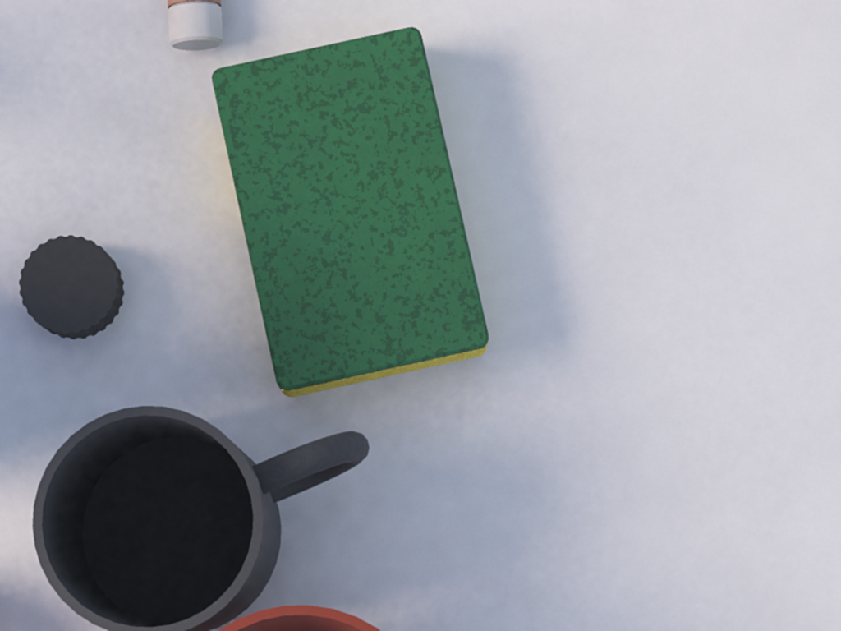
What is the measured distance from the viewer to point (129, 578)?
2.981ft

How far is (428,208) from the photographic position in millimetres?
894

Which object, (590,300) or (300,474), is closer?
(300,474)

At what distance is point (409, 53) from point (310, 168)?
0.169ft

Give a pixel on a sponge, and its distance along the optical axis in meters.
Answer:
(350,212), 0.894 meters

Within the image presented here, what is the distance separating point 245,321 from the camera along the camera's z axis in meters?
0.923

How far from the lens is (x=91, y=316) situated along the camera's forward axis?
904 millimetres

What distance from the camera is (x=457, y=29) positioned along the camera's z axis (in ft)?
3.066

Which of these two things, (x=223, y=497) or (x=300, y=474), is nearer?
(x=300, y=474)

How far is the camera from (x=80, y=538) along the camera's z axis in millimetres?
905

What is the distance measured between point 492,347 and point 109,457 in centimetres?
13.7

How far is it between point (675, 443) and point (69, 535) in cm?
21.0

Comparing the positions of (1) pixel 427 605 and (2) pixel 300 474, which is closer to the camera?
(2) pixel 300 474

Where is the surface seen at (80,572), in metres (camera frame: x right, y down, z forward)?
(-0.113, 0.085, 0.880)

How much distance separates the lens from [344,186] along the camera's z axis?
2.936 feet

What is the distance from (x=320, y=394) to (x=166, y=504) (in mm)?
65

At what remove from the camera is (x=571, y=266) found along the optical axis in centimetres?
92.4

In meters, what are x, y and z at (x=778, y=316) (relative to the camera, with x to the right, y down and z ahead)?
(0.125, 0.000, 0.922)
